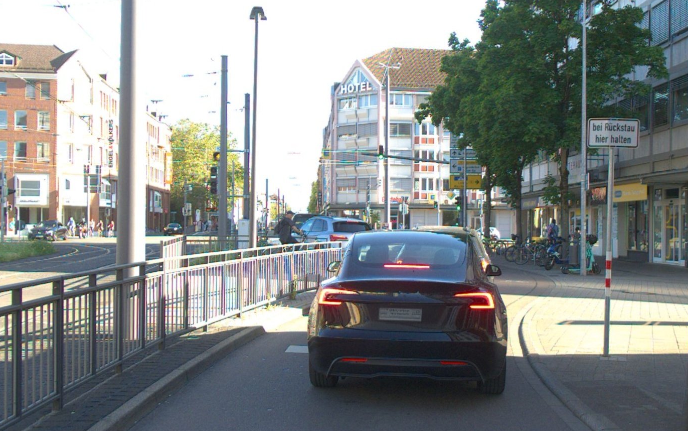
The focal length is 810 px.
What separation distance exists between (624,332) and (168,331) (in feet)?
21.0

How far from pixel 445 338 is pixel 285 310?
246 inches

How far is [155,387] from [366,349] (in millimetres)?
1826

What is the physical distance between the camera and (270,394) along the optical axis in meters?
7.38

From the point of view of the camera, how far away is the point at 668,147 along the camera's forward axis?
3137 cm

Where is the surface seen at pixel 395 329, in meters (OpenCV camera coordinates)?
(0.44, 0.90, 6.75)

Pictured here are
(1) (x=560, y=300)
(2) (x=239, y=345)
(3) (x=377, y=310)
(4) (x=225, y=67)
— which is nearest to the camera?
(3) (x=377, y=310)

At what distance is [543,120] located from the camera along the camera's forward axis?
91.7 feet

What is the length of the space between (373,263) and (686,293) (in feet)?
46.4

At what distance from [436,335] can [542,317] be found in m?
6.98

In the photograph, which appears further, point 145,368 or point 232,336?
point 232,336

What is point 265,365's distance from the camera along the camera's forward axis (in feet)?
28.4

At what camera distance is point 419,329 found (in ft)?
22.3

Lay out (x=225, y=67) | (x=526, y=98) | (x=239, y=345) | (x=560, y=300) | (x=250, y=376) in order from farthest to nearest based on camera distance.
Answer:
(x=526, y=98) → (x=225, y=67) → (x=560, y=300) → (x=239, y=345) → (x=250, y=376)

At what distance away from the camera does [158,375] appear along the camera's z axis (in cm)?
747

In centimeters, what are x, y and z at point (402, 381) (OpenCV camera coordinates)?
(54, 145, 742)

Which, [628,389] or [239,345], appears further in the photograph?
[239,345]

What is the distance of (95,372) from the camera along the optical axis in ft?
22.3

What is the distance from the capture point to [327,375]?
711 cm

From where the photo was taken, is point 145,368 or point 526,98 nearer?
point 145,368

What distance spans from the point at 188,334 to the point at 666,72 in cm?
2239

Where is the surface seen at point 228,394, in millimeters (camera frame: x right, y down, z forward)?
(-1023, 1515, 7218)

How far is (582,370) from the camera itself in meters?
8.48
